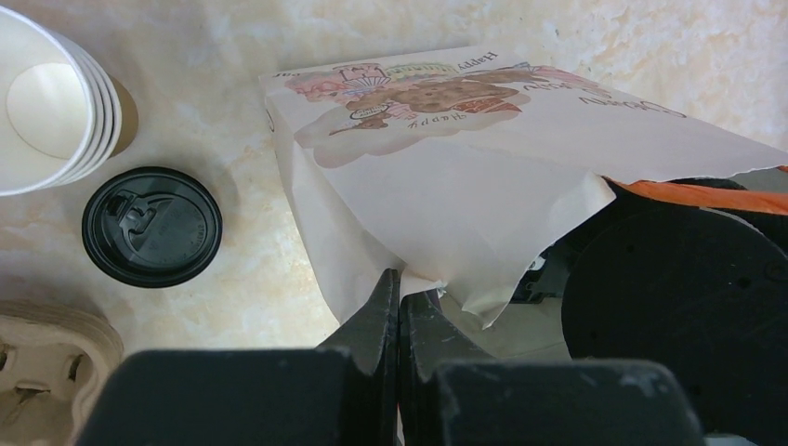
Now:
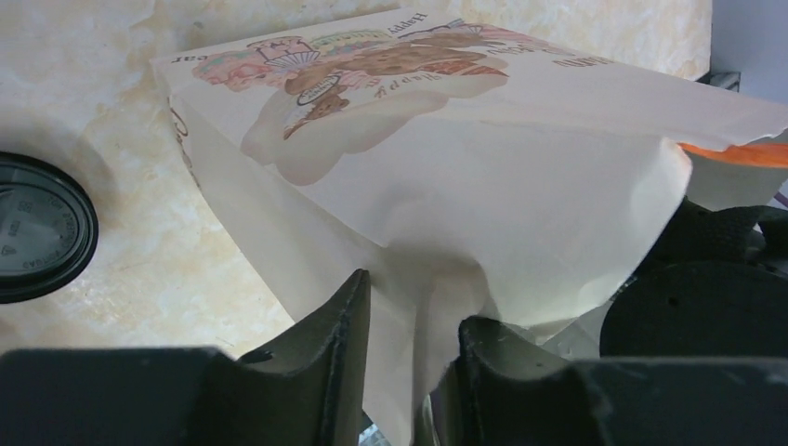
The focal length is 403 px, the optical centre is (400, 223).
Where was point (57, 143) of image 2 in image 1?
[209, 170]
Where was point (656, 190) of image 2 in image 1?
moved
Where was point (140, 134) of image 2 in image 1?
[269, 173]
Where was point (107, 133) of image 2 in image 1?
[246, 169]
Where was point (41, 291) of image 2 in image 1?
[165, 283]
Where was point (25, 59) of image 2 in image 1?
[210, 107]
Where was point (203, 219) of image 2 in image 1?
[297, 252]
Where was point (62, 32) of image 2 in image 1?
[239, 92]
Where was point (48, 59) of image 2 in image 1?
[224, 110]
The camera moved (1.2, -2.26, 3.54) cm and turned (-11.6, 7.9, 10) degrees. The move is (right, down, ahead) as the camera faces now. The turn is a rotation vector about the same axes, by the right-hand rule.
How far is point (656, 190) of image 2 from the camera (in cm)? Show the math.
Match in image 1: it moved, so can't triangulate
Depth by eye ≈ 11.8 cm
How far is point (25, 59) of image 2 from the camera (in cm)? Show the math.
Match in image 1: (210, 107)
Lens distortion: small
Without the rotation = (210, 107) rotated by (11.6, -7.9, -10) degrees = (89, 45)
Disparity in x = 89 − 25 = 64 px
Pixels from centre = 89 − 400 = -311 px
Depth = (focal length × move right − pixels from centre × move ahead) / disparity = (403 × 1.2 − (-311) × 3.54) / 64 = (483.6 − (-1100.94)) / 64 = 1584.54 / 64 = 24.8 cm
